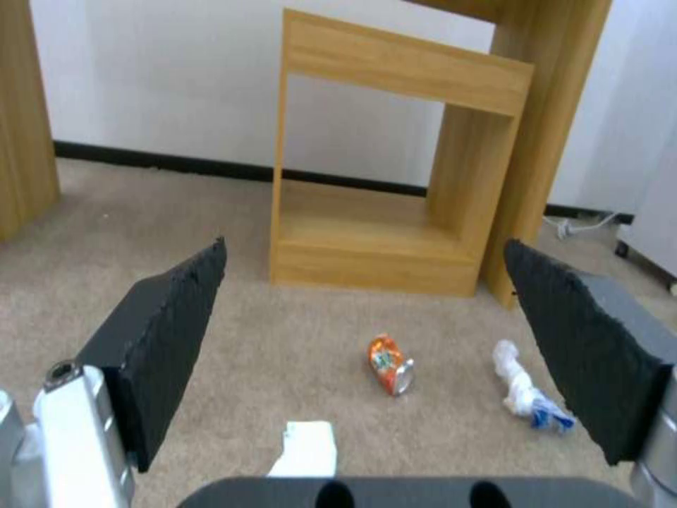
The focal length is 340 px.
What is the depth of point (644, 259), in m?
1.452
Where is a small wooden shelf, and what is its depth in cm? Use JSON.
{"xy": [394, 152], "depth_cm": 141.8}
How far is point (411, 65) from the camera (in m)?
0.754
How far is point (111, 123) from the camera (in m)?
1.223
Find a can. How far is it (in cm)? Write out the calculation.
Pixel: (388, 363)
Edges: (377, 377), (402, 353)
Size in pixels = √((402 − 377)² + (377 − 353)²) = 35 px
Physical size ≈ 6.5 cm
Distance from the camera = focal length × physical size / size in pixels = 340 × 6.5 / 35 = 63.1 cm
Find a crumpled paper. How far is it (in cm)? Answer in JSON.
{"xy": [525, 391], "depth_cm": 65.6}
